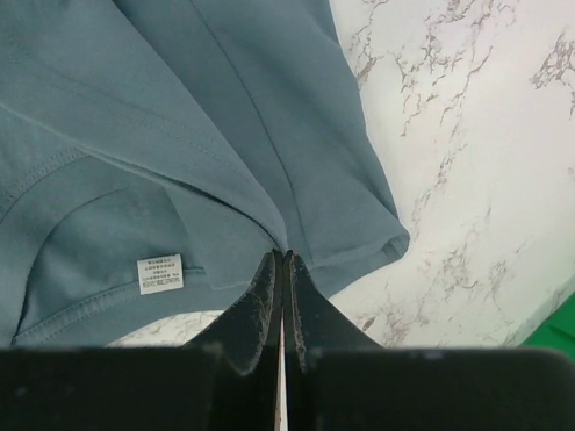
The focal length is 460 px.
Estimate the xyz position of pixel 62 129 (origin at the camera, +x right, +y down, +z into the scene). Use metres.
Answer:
(-0.113, -0.043, 0.227)

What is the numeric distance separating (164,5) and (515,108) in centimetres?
26.3

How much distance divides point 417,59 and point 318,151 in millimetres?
95

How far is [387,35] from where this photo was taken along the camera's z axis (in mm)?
293

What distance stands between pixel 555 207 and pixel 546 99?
0.09 meters

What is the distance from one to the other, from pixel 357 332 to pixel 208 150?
0.558 ft

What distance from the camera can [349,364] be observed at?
33 mm

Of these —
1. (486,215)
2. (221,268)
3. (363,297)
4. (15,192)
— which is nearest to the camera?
(15,192)

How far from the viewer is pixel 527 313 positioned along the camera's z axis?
1.283ft

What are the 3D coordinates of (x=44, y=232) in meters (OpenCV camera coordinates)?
(-0.130, 0.009, 0.242)

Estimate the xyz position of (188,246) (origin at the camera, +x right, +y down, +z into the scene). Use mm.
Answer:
(-59, 19, 275)

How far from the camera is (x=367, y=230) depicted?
1.005 ft

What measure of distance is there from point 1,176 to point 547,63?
38.0cm

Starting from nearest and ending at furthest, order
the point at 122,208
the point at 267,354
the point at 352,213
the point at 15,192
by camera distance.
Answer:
1. the point at 267,354
2. the point at 15,192
3. the point at 122,208
4. the point at 352,213

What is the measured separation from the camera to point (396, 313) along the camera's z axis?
1.118 ft

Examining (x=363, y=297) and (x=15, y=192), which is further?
(x=363, y=297)

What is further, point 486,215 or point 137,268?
point 486,215

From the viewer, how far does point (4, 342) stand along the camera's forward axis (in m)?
0.24

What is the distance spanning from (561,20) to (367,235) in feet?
0.76

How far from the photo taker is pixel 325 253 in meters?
0.30

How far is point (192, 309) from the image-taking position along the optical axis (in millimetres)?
283

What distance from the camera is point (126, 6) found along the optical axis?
0.24m
